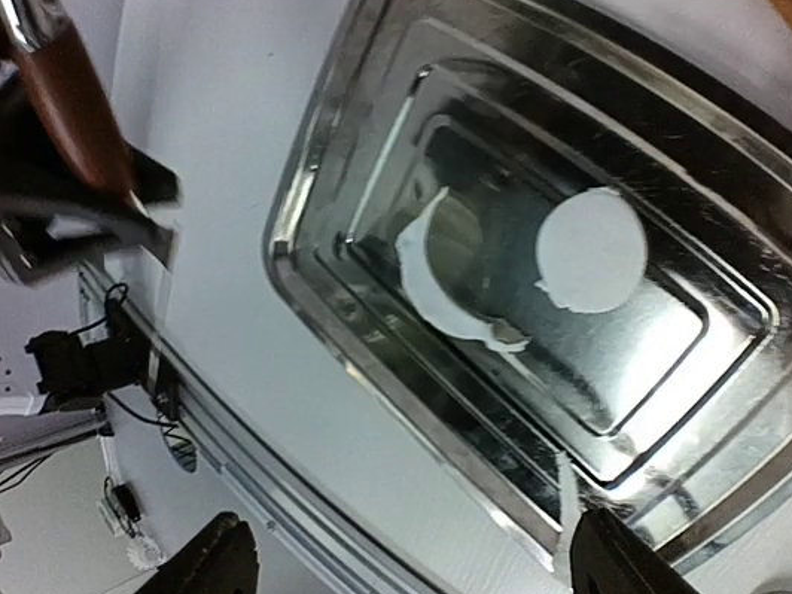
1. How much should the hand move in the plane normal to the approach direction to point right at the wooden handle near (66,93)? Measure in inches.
Left: 5.0 in, up: 3.2 in.
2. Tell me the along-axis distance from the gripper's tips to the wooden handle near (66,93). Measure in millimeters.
97 mm.
